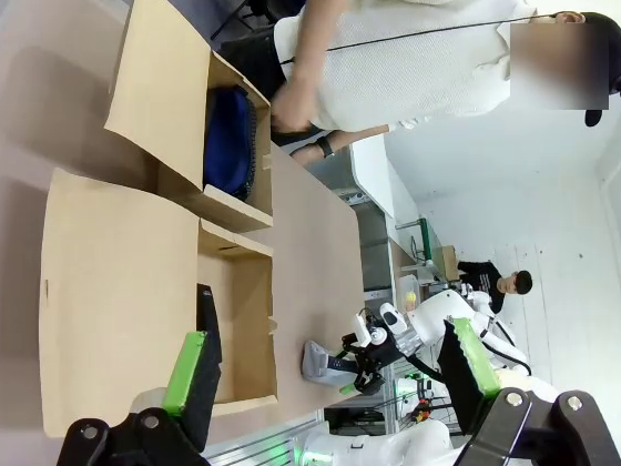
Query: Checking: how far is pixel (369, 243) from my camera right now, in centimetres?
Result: Approximately 215.2cm
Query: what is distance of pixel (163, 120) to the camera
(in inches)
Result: Approximately 16.7in
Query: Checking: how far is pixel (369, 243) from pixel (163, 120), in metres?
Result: Approximately 1.804m
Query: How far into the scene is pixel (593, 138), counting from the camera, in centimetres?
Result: Approximately 301.5cm
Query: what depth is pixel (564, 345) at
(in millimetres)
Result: Approximately 3143mm
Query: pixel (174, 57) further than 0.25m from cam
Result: Yes
